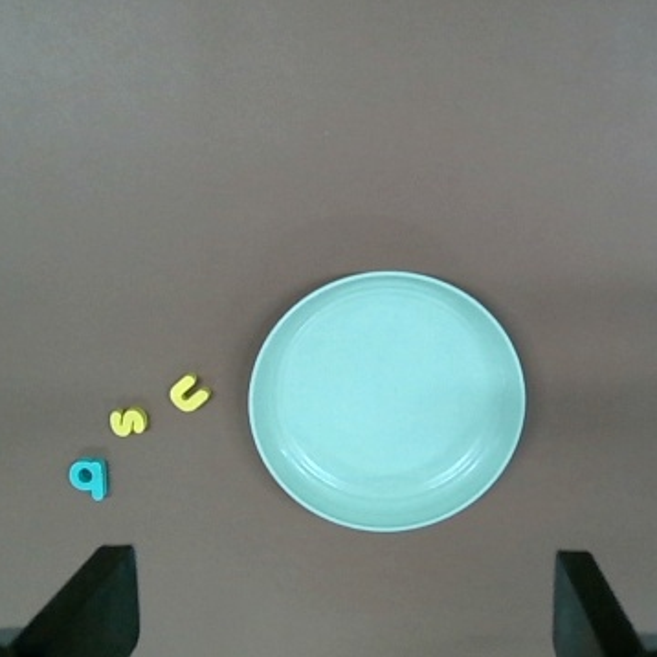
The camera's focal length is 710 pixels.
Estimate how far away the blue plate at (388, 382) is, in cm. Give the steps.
Physical size ≈ 19.7 cm
Opposite edges: (250, 401), (523, 401)
Apparent size = 523 − 250 = 273 px
Distance from the camera = focal length × physical size ÷ apparent size = 710 × 19.7 ÷ 273 = 51.2 cm
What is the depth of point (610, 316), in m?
0.53
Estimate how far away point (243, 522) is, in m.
0.55
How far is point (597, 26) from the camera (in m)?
0.48
